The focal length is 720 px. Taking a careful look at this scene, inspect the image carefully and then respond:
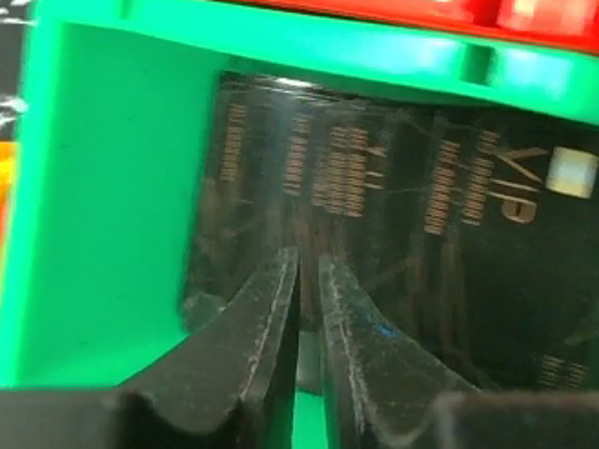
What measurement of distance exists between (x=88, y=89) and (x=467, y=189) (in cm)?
10.5

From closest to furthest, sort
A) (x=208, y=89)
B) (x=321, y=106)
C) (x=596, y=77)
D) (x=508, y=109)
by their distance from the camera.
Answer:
1. (x=596, y=77)
2. (x=508, y=109)
3. (x=321, y=106)
4. (x=208, y=89)

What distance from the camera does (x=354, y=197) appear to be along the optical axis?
0.205m

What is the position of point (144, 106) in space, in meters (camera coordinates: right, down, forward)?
(-0.046, -0.035, 0.210)

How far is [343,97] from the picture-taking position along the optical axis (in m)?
0.205

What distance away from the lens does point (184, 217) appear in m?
0.240

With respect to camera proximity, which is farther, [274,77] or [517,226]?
[274,77]

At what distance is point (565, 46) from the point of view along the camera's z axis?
11.3 centimetres

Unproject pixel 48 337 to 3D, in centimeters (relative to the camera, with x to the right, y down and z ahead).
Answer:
(-7.2, 3.2, 20.7)

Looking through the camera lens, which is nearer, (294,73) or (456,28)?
(456,28)

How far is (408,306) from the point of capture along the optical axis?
200 mm

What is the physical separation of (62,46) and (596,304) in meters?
0.150

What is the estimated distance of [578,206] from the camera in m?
0.175

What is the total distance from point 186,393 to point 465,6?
0.080m

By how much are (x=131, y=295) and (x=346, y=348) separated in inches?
5.82

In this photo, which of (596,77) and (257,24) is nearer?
(596,77)

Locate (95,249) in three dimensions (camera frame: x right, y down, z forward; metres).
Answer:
(-0.060, 0.007, 0.212)

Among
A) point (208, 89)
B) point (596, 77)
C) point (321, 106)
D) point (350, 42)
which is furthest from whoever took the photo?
point (208, 89)

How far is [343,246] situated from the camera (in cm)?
20.9

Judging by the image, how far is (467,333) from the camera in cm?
19.3

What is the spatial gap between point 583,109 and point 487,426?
0.087 m

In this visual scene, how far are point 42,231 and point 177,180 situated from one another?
0.050 metres

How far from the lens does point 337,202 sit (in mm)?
208
